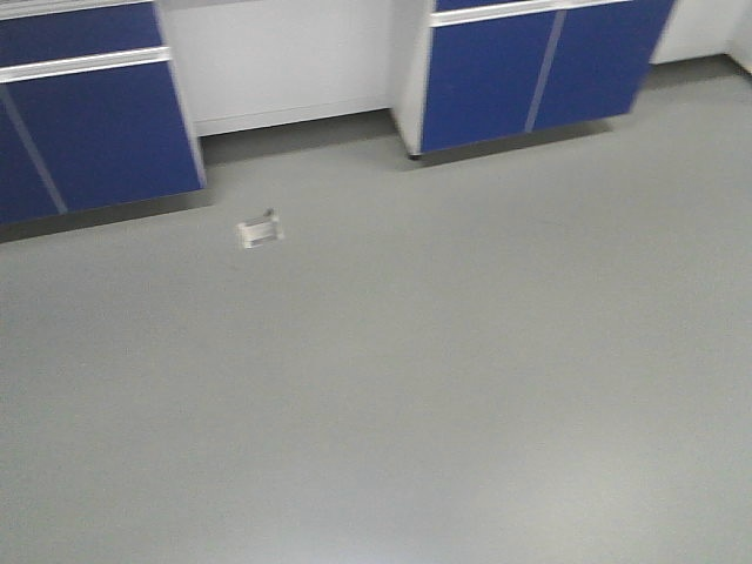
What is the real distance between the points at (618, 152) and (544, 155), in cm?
28.0
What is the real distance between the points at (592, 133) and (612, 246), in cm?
53.0
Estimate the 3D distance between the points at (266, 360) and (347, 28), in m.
1.105
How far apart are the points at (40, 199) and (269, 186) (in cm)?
66.4
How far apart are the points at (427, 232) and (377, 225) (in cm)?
15.3
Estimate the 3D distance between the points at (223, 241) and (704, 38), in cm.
194.0
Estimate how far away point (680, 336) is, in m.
1.535
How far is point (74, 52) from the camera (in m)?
1.380
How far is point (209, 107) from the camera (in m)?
1.974
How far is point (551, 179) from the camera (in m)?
1.941
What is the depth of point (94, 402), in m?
1.431
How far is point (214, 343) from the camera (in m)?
1.532
